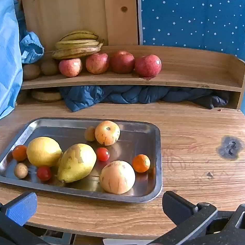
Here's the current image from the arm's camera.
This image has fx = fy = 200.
Width across the pear located at (76, 163), please. Answer: 5.2 centimetres.
Given the lemon located at (43, 151) and the pale striped fruit located at (117, 176), return the one farther from the camera. Answer: The lemon.
Edge to edge, how wide is the pale striped fruit located at (117, 176)? Answer: 5.2 centimetres.
what depth is the pear located at (76, 163) at Answer: 29.0 centimetres.
